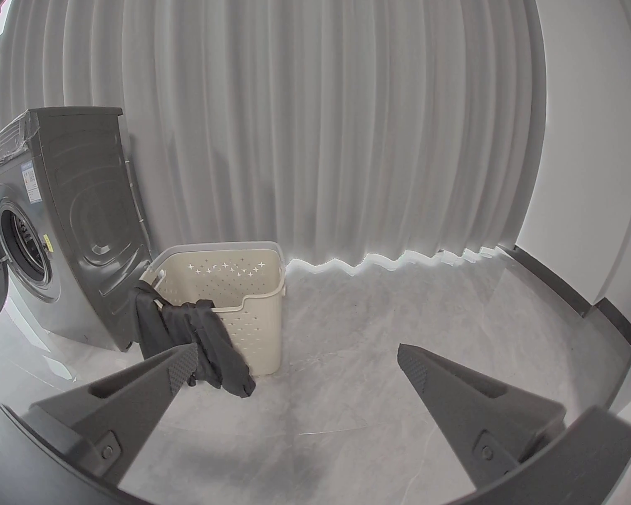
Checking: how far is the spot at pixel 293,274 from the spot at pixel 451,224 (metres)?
Around 0.946 m.
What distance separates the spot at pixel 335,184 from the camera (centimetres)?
Looks like 93.0 cm.
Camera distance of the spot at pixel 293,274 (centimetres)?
It's 110.4 cm away.
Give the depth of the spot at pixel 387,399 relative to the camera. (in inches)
Its depth is about 22.4 in.
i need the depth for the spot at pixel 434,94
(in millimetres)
It's about 772 mm away.
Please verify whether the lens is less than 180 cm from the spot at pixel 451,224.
Yes
